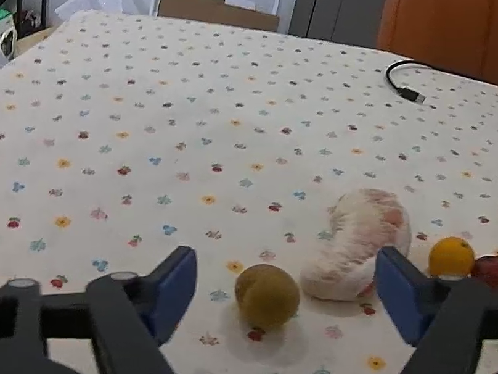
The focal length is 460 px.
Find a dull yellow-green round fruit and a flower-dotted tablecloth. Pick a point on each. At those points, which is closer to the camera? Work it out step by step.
Dull yellow-green round fruit: at (266, 295), depth ≈ 17.9 cm
Flower-dotted tablecloth: at (183, 130), depth ≈ 30.5 cm
Compare the depths: 17.9 < 30.5
Answer: dull yellow-green round fruit
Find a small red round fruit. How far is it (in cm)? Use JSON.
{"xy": [492, 269], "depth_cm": 22.2}
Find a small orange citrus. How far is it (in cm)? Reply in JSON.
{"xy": [452, 257], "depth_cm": 22.5}
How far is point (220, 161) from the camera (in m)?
0.285
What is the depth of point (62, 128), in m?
0.274
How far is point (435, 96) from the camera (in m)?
0.465
